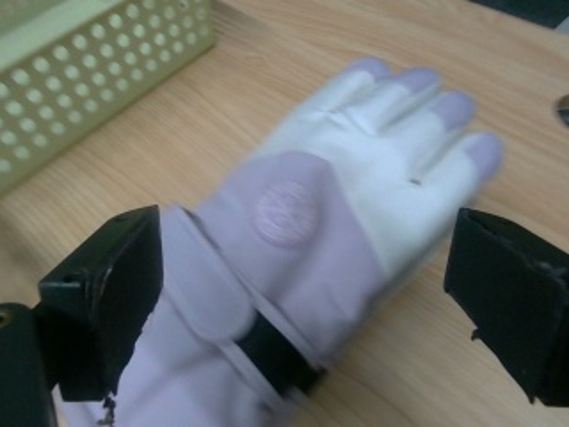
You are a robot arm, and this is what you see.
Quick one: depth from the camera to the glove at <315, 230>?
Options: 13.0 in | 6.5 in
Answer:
6.5 in
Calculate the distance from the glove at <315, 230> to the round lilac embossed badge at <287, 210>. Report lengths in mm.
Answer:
15 mm
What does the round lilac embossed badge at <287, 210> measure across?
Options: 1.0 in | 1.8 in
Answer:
1.0 in
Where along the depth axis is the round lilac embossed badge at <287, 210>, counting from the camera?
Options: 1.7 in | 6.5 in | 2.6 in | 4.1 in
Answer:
6.5 in
